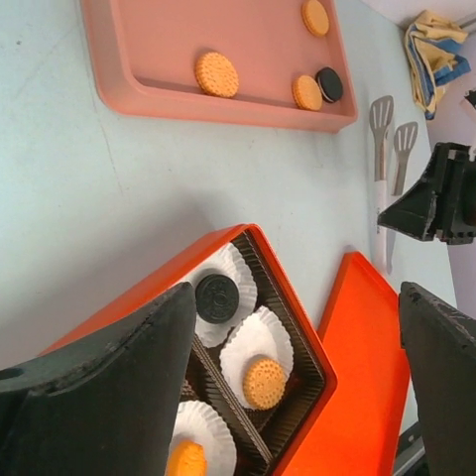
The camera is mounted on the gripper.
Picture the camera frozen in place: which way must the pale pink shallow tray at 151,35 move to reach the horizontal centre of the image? right
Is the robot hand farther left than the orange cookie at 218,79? no
